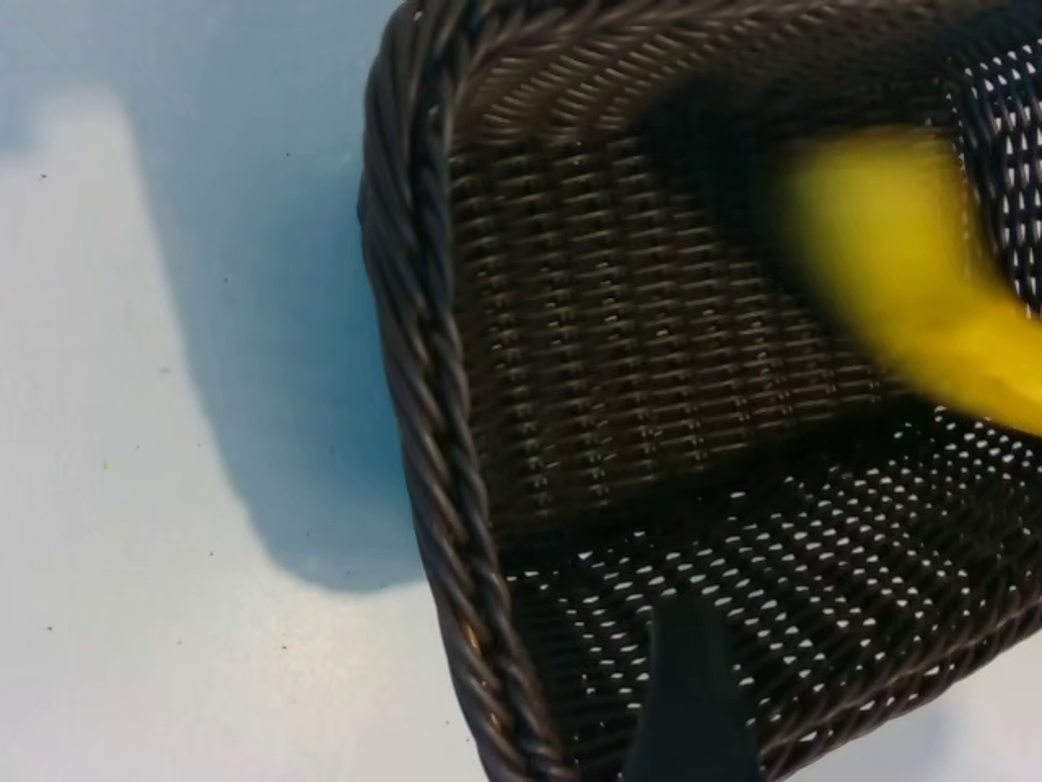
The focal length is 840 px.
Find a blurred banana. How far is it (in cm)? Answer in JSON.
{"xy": [912, 276], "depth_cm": 24.2}
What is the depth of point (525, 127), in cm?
20.4
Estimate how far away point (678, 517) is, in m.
0.231
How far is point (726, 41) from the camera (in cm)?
17.9
